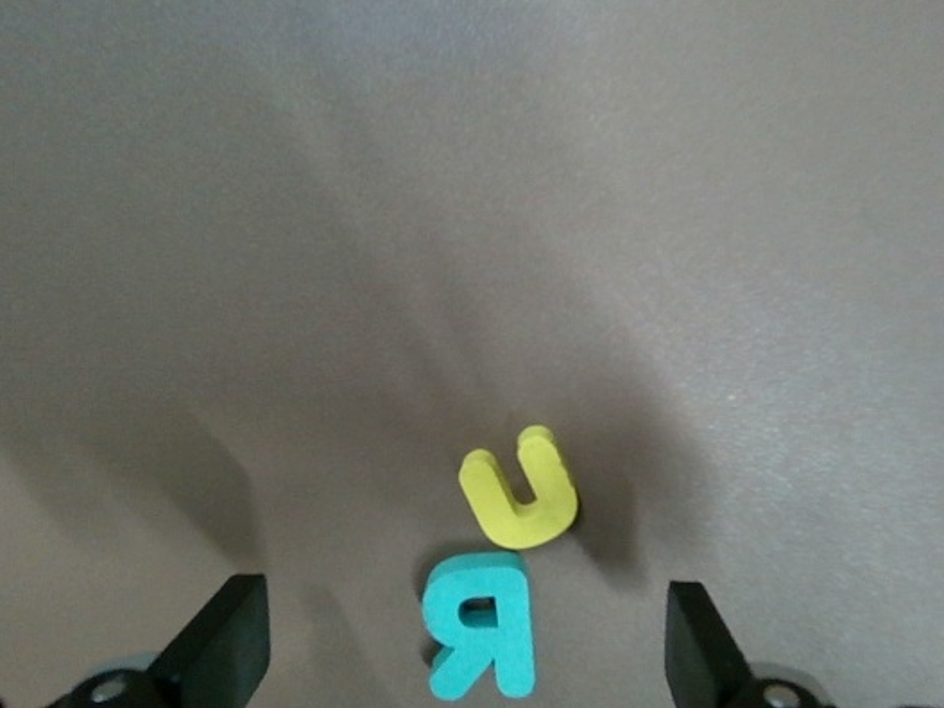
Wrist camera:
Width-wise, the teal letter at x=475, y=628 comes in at 1.0 in.
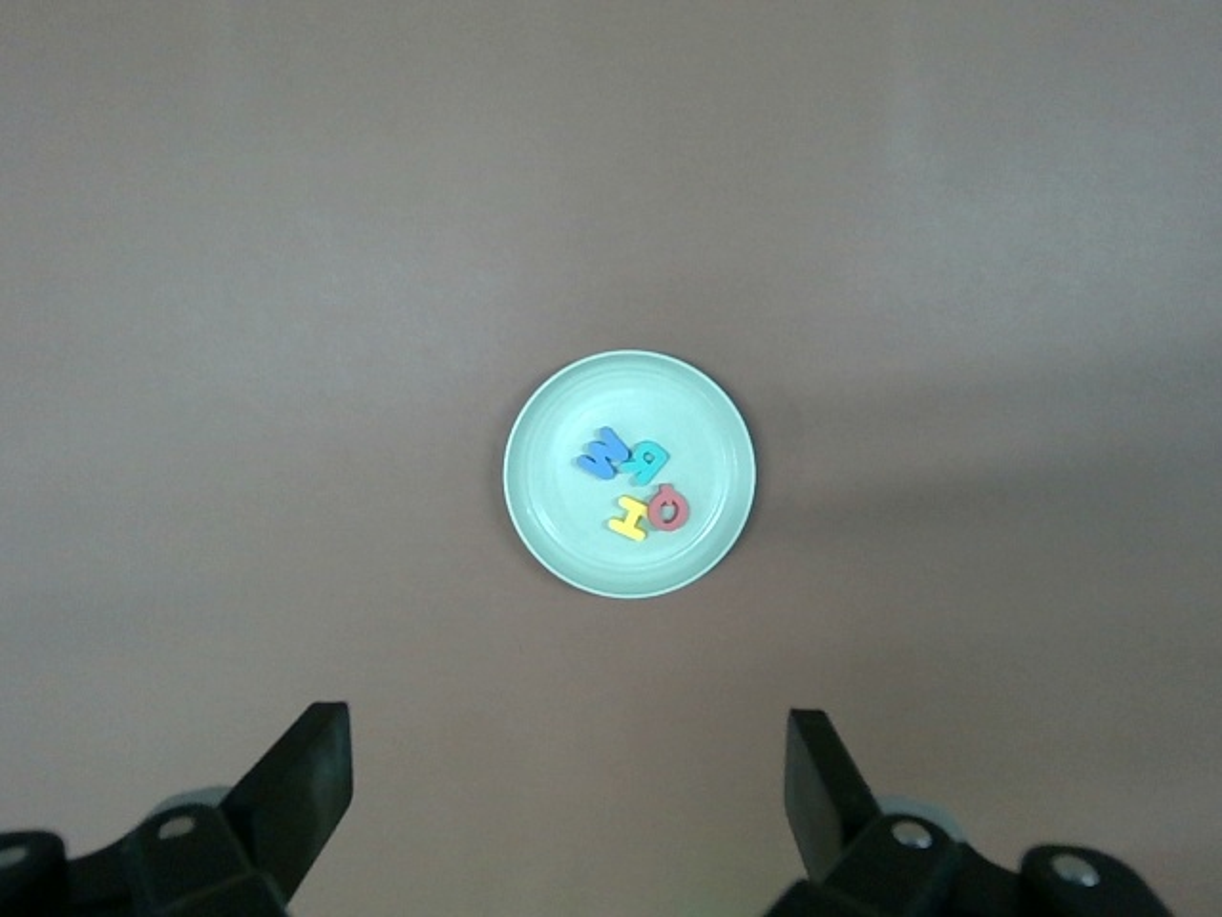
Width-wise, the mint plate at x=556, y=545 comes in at 7.9 in.
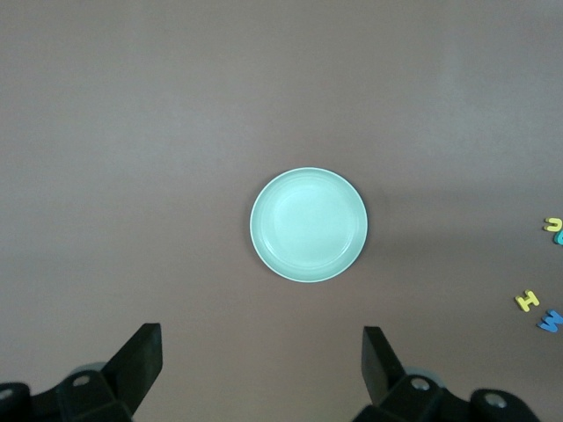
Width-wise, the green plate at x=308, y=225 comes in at 7.9 in.
